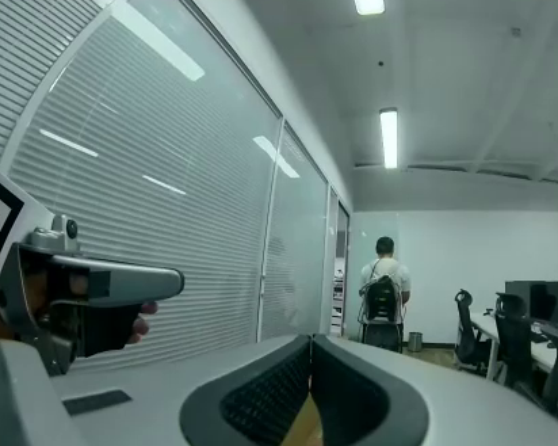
Between the spot at pixel x=221, y=105 and the spot at pixel x=285, y=151, the one more in the foreground is the spot at pixel x=221, y=105.
The camera is separated from the spot at pixel x=266, y=246 by 1.30 meters.
The spot at pixel x=298, y=327 has a depth from the camera of 1.66 meters.
Of the spot at pixel x=304, y=90 and the spot at pixel x=233, y=336, nearest the camera position is the spot at pixel x=233, y=336.
